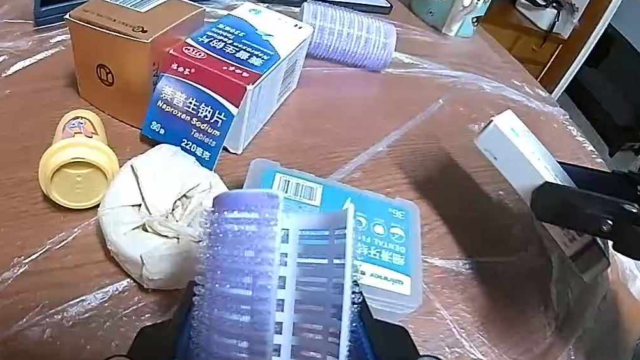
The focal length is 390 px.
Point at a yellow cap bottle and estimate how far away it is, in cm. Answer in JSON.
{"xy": [77, 161], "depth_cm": 14.5}
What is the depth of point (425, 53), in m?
0.322
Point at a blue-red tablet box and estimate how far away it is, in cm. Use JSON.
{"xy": [224, 83], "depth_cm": 17.0}
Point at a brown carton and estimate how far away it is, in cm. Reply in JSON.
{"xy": [122, 45], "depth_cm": 16.3}
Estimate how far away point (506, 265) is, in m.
0.195
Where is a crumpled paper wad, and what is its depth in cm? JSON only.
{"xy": [153, 211], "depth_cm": 14.7}
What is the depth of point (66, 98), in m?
0.205
